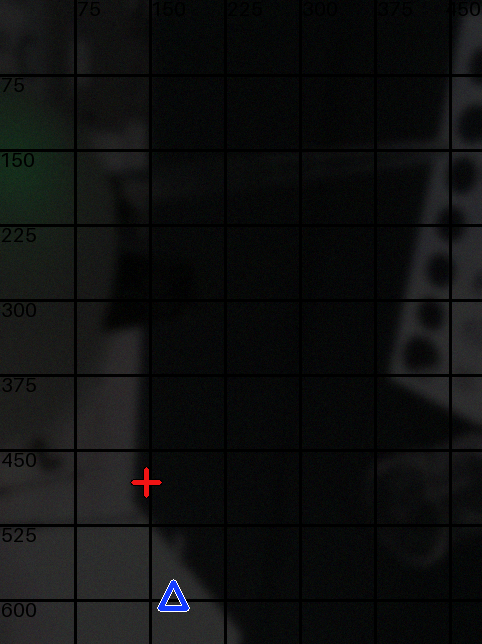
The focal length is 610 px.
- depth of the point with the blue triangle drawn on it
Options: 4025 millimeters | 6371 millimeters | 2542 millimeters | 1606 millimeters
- 2542 millimeters
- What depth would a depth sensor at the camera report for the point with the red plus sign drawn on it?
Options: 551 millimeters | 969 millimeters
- 969 millimeters
